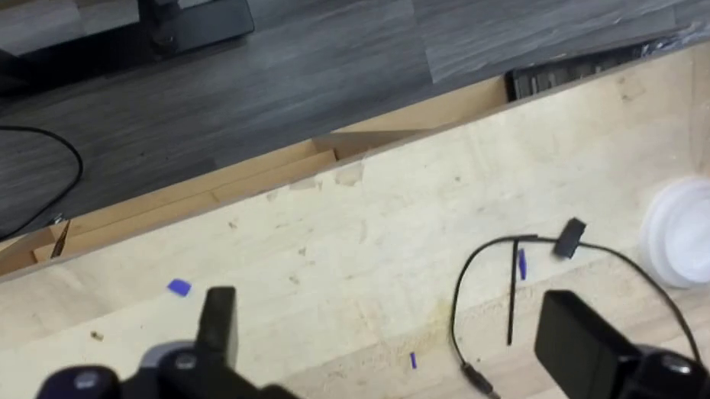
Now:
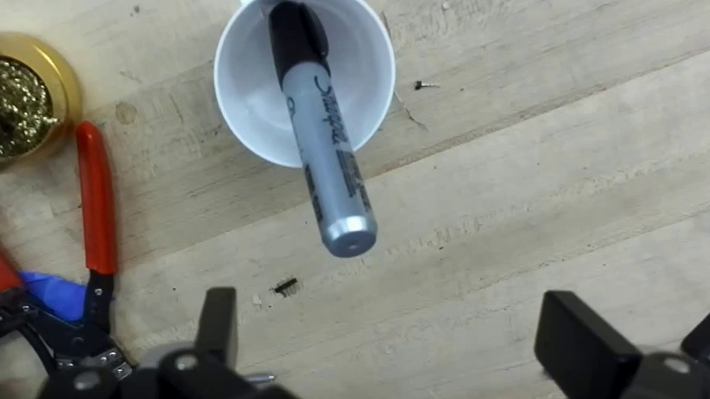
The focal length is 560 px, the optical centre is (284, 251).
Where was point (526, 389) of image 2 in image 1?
out of view
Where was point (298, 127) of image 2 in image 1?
out of view
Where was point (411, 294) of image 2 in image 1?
out of view
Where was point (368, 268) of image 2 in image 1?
out of view
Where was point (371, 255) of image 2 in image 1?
out of view
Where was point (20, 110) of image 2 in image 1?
out of view
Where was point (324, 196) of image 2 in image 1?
out of view
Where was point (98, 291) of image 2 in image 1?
out of view
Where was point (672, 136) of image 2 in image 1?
out of view
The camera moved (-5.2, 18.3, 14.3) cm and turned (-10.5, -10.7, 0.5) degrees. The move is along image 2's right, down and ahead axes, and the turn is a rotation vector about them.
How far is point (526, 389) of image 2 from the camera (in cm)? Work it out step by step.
In image 1: out of view, so can't triangulate
Depth ≈ 37.6 cm
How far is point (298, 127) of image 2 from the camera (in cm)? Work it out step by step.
In image 1: out of view, so can't triangulate
Depth ≈ 22.5 cm
